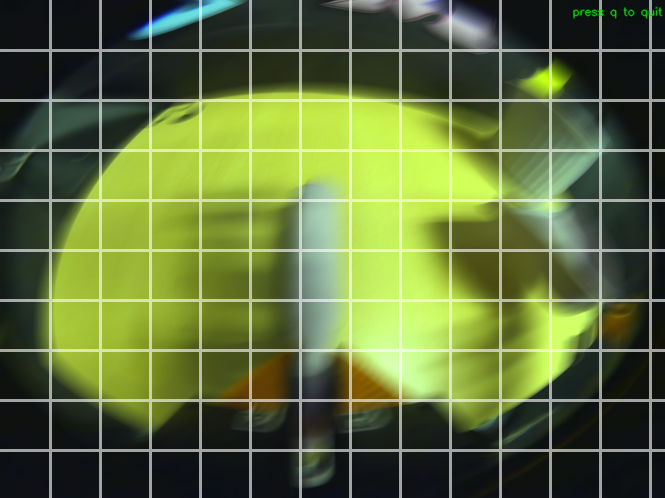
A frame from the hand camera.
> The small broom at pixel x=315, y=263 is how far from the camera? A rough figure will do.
Roughly 6 inches from the viewpoint.
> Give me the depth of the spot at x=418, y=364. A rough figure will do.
That's 7 inches.
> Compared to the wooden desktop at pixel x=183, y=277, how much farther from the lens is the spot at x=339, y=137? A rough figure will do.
It's 5 inches farther away.
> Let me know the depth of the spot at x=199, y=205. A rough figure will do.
9 inches from the camera.
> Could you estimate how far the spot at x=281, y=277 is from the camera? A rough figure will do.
8 inches.
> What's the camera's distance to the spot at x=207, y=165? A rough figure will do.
Somewhere near 11 inches.
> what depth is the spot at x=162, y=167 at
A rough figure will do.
I'd say 11 inches.
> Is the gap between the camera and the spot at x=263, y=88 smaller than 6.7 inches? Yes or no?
no
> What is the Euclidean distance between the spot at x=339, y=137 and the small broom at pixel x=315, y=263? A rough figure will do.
It's about 11 inches.
